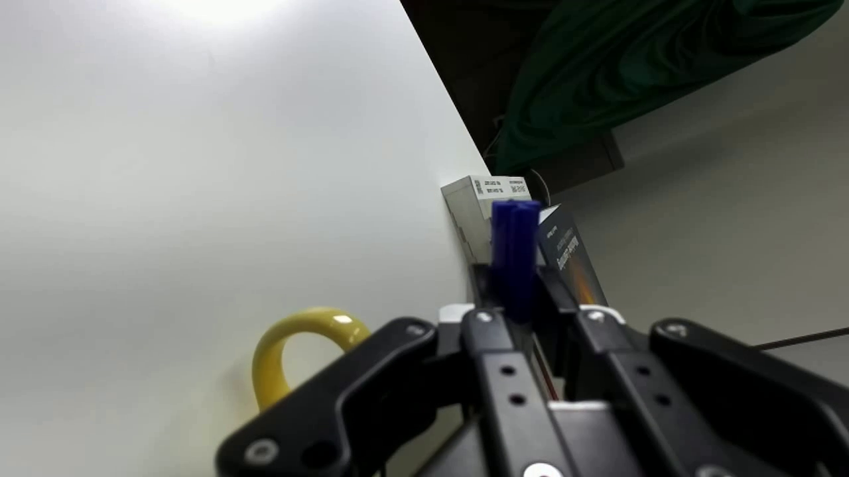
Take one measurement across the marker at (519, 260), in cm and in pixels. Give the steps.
True span ≈ 1.3 cm
Opposite edges: (492, 259), (535, 261)
Span in the image = √((535 - 492)² + (261 - 259)²) = 43 px
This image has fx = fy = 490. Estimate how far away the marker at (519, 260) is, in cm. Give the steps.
Distance from the camera = focal length · true span / span in the image = 490 · 1.3 / 43 = 14.8 cm
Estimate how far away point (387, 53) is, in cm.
49.0
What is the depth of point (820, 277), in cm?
184.0
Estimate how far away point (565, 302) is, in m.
0.138
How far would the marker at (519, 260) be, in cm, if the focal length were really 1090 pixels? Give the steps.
Distance from the camera = focal length · true span / span in the image = 1090 · 1.3 / 43 = 33.0 cm
